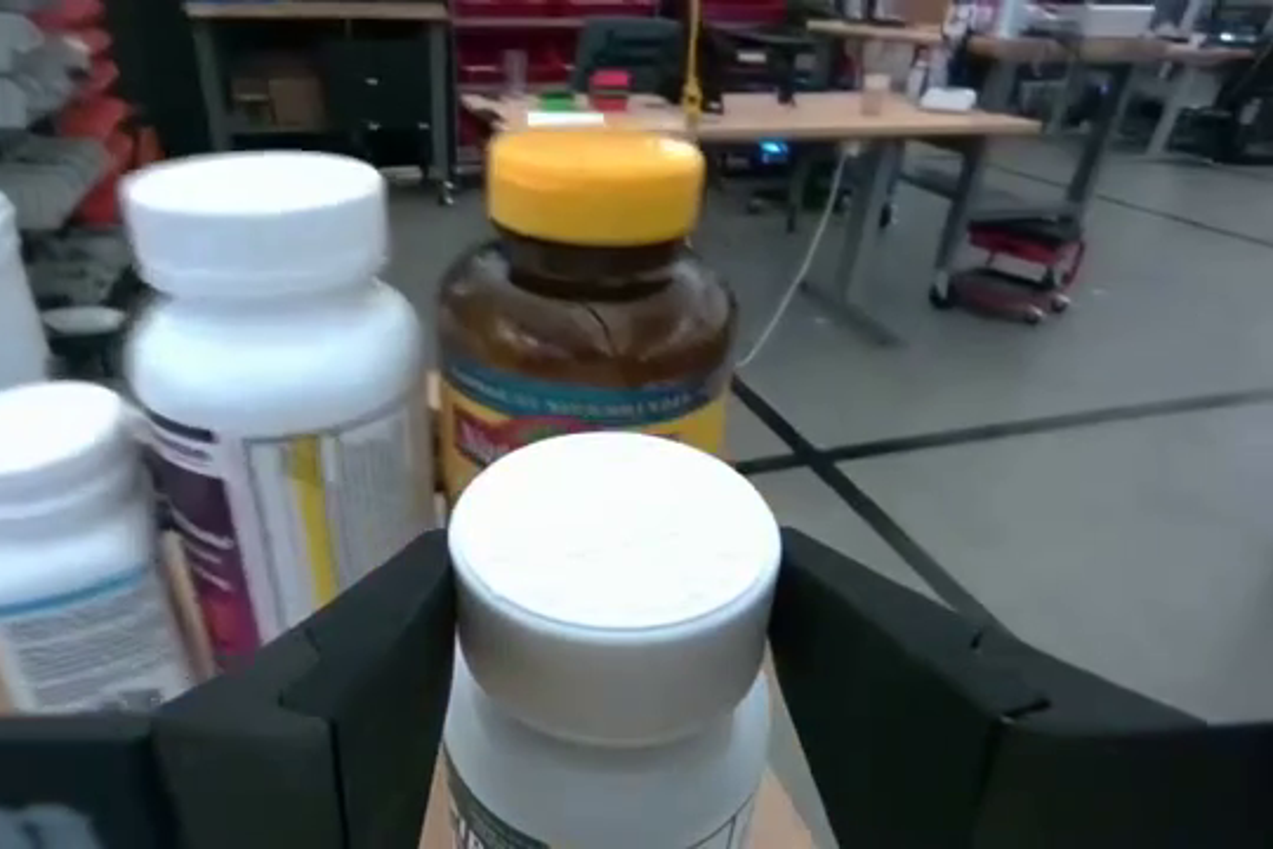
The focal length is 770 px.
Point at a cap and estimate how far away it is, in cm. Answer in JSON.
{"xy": [614, 534], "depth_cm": 9.4}
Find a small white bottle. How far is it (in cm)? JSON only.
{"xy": [27, 456], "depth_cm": 15.4}
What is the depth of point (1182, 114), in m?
5.171
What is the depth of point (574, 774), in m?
0.096
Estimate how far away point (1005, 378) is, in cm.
251.3
